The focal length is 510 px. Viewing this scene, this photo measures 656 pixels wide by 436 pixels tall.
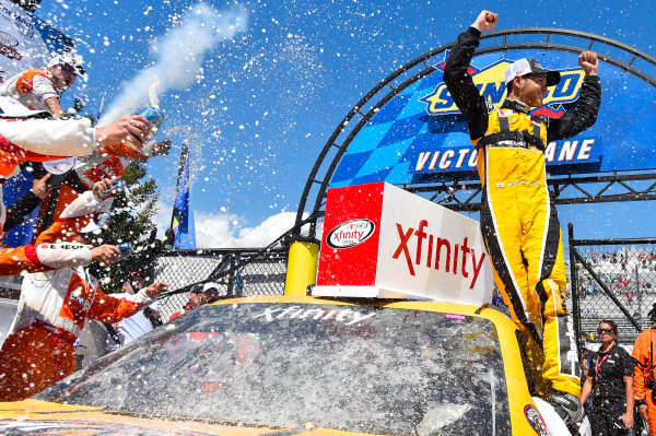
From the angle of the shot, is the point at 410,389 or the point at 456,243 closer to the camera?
the point at 410,389

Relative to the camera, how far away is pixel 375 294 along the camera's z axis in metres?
2.26

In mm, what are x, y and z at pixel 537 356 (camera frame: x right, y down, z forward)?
(940, 623, 2297)

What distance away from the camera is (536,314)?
2.49m

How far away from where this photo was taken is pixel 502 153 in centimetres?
272

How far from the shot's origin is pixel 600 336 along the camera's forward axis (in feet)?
19.1

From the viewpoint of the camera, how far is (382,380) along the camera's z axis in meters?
1.60

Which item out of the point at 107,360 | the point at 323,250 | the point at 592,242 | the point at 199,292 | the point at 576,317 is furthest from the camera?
the point at 199,292

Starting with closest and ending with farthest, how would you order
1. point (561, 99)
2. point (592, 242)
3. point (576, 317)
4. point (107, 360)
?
point (107, 360)
point (576, 317)
point (592, 242)
point (561, 99)

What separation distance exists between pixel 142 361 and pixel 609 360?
5.44 meters

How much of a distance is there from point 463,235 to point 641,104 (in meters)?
7.06

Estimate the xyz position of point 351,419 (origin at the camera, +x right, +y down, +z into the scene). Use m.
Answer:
(0.07, 0.57, 1.46)

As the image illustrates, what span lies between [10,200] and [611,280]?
6.41 m

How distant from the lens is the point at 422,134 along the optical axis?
9.59 meters

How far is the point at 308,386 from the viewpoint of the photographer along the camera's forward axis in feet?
5.33

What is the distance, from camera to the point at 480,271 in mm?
3160

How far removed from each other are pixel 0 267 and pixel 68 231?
45.4 inches

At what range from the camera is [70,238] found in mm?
3758

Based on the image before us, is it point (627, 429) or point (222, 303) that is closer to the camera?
point (222, 303)

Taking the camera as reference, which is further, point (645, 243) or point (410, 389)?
point (645, 243)

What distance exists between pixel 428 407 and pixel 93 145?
5.10 ft

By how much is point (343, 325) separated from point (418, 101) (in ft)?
27.7

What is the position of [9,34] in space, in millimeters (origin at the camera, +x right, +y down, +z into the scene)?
(-5984, -3449, 9609)
